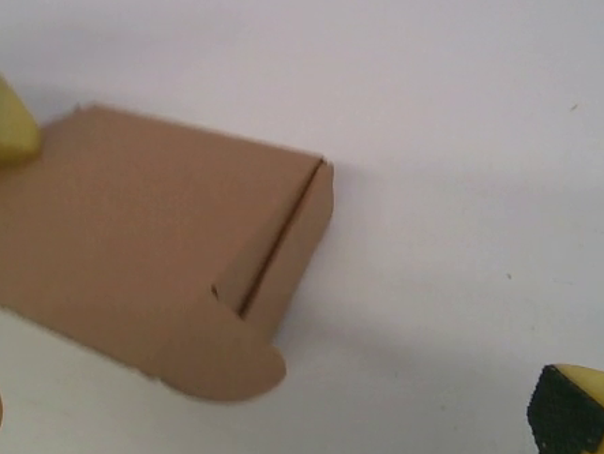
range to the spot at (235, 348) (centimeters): 17.5
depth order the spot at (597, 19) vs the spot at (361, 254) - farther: spot at (597, 19)
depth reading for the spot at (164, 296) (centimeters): 17.4
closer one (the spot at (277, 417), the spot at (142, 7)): spot at (277, 417)
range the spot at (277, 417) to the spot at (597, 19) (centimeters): 33.2
